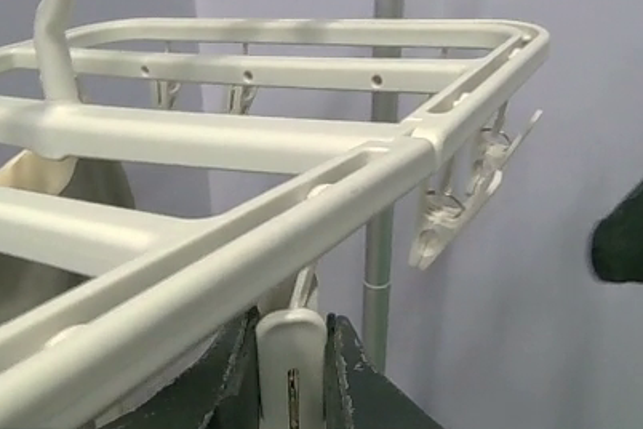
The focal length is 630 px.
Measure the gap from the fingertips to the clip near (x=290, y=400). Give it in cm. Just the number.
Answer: 2.3
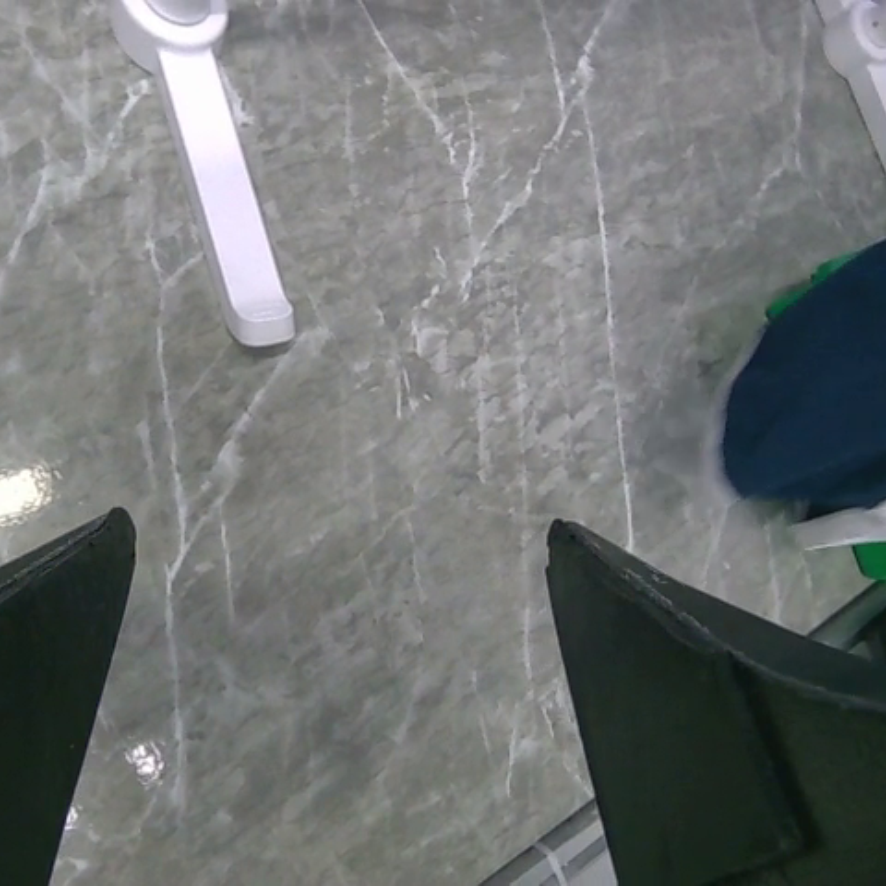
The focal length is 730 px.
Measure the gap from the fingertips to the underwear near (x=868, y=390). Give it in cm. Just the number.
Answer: 26.9
